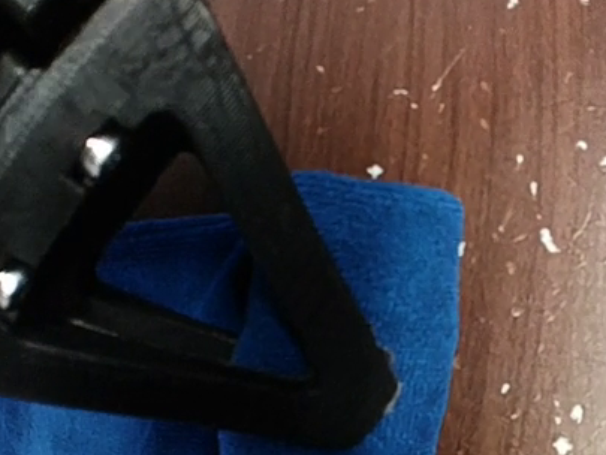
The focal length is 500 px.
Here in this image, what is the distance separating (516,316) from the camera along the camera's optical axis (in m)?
0.105

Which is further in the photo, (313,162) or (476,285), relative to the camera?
(313,162)

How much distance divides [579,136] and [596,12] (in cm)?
3.9

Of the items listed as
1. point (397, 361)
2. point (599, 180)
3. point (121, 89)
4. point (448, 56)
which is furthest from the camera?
point (448, 56)

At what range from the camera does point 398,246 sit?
0.279 ft

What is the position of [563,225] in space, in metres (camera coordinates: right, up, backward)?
(0.060, 0.002, -0.105)

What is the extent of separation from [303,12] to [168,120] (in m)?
0.103

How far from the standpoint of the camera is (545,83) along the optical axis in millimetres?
114

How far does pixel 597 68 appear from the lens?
10.9 centimetres

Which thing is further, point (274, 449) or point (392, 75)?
point (392, 75)

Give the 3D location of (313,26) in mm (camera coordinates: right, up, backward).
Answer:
(3, 60, -142)

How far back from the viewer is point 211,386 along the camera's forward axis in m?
0.068

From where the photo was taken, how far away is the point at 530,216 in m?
0.109

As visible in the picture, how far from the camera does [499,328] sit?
4.17 inches

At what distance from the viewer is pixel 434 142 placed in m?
0.121

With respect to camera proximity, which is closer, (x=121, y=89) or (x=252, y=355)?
(x=121, y=89)

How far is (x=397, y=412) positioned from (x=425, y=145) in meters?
0.068

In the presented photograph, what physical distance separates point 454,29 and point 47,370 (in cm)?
12.4

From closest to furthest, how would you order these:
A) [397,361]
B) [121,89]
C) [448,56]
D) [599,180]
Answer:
1. [121,89]
2. [397,361]
3. [599,180]
4. [448,56]

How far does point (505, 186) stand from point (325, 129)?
0.049 meters

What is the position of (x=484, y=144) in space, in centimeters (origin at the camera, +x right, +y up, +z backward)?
(4.4, 2.1, -11.6)

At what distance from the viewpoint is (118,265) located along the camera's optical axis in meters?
0.140

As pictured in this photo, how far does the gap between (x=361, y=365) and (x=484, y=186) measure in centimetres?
6.0
